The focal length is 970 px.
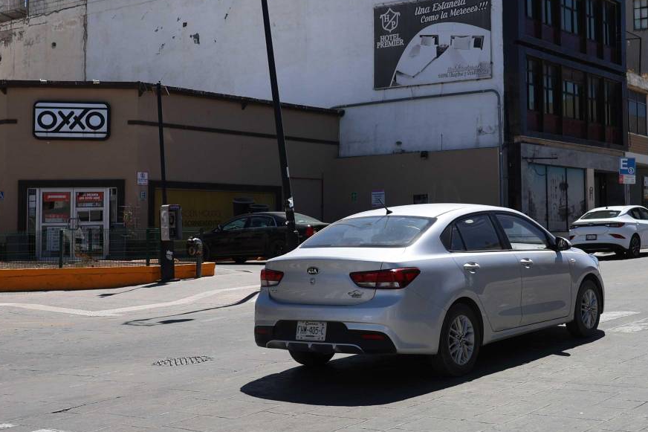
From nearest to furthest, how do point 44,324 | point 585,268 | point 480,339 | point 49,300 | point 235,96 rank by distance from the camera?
point 480,339 < point 585,268 < point 44,324 < point 49,300 < point 235,96

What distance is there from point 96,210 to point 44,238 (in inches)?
335

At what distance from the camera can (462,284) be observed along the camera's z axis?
8.97m

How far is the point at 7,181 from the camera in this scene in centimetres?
3168

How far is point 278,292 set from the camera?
918 cm

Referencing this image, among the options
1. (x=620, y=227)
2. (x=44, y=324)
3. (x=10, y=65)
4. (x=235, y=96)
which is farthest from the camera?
(x=10, y=65)

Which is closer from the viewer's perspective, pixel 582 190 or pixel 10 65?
pixel 582 190

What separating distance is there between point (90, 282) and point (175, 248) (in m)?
4.46

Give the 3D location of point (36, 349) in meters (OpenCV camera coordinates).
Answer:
(-3.62, 1.69, 13.39)

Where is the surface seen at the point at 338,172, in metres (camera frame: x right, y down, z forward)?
(0.62, -1.74, 39.24)

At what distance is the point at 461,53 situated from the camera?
37.2m

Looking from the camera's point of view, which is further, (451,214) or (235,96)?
(235,96)

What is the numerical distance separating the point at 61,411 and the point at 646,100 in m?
44.3

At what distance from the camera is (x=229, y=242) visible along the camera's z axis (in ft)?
98.7

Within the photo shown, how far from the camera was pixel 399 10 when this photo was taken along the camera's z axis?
38572 millimetres

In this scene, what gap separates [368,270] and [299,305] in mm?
806

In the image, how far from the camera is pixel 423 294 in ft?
28.1

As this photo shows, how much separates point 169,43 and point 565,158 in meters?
19.2

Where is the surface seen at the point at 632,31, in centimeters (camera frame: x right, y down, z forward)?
(1884, -1133, 5723)

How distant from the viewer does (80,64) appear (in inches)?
1979

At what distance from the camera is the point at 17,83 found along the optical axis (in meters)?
31.6

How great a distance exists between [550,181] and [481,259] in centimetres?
3043

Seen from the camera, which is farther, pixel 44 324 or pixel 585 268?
pixel 44 324
